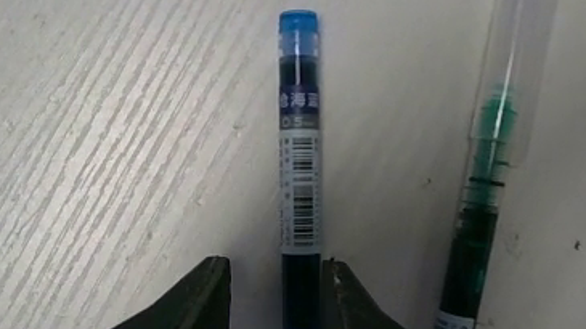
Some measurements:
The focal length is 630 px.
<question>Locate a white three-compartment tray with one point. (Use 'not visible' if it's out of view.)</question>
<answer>not visible</answer>
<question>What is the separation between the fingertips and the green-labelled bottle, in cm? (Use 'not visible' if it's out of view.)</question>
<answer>not visible</answer>
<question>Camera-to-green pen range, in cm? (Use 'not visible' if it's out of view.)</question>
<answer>15.5 cm.</answer>
